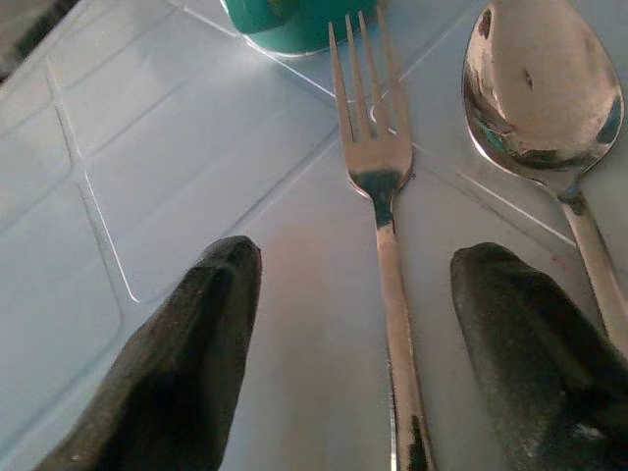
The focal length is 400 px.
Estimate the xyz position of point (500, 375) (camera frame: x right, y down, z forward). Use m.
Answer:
(0.036, 0.028, 0.077)

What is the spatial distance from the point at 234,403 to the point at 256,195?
0.251ft

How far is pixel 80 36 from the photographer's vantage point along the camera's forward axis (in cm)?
29.4

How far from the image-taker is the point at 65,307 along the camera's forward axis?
0.461 feet

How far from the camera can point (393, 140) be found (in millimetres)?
132

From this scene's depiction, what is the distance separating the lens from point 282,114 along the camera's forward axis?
16.3cm

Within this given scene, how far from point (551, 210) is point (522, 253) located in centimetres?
1.6

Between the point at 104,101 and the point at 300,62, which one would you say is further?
the point at 104,101

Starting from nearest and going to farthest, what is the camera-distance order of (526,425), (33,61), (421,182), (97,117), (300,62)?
(526,425), (421,182), (300,62), (97,117), (33,61)

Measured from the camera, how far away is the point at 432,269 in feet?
0.347

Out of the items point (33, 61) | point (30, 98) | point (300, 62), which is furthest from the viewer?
point (33, 61)

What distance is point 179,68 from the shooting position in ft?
0.701

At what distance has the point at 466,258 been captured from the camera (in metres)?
0.098

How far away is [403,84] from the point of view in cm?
14.9

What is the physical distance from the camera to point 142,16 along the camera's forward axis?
0.276 m

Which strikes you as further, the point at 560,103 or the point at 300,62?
the point at 300,62

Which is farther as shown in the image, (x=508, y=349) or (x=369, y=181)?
(x=369, y=181)

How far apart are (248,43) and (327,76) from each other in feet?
0.199

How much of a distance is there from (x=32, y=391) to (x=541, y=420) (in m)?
0.140

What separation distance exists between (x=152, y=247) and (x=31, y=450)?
67 mm

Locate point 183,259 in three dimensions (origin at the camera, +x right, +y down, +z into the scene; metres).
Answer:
(-0.044, 0.009, 0.136)

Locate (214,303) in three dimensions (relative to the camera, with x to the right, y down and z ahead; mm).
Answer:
(-18, 13, 71)

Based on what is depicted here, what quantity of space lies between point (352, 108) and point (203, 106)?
0.075m
